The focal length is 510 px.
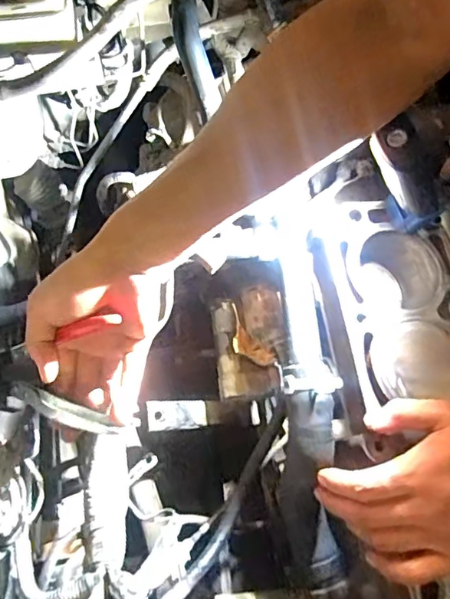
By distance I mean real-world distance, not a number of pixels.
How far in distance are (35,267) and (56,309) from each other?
1.061 ft

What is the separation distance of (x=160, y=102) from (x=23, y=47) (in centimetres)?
30.3

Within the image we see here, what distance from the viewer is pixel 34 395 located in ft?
1.46

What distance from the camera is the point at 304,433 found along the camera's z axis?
0.49 metres

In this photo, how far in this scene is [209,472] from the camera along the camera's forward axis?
0.85 meters

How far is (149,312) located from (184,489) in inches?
19.27

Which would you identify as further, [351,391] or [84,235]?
[84,235]

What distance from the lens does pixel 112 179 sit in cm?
61.0

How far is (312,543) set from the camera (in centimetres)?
54.6

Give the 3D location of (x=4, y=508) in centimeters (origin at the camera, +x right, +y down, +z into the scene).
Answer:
(-19.6, 17.3, 48.2)

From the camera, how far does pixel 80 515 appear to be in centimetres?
52.5

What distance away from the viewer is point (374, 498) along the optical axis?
0.45 metres

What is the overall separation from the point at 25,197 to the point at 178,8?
0.36 meters

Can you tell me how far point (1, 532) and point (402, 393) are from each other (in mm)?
369

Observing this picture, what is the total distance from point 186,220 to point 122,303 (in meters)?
0.09

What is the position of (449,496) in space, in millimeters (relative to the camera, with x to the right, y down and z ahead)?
(163, 135, 434)

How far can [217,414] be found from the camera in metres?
0.66

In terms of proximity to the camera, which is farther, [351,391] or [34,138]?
[34,138]

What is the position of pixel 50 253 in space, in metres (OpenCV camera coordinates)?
(-0.256, -0.074, 0.722)

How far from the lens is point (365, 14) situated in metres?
0.29
